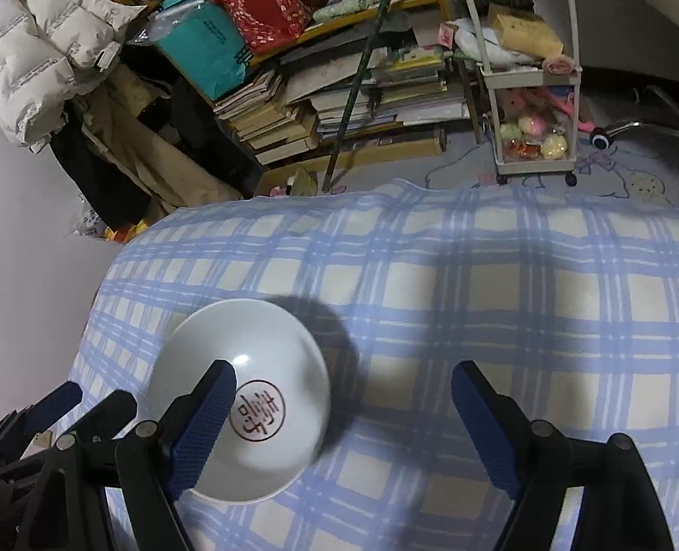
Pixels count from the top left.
> How far back from the lens is the point at <149, 256>? Report lengths in cm.
about 36.2 cm
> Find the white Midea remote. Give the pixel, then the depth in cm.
no white Midea remote in view
> Camera-to-point at <127, 87> range? Report lengths in cm.
about 65.4 cm
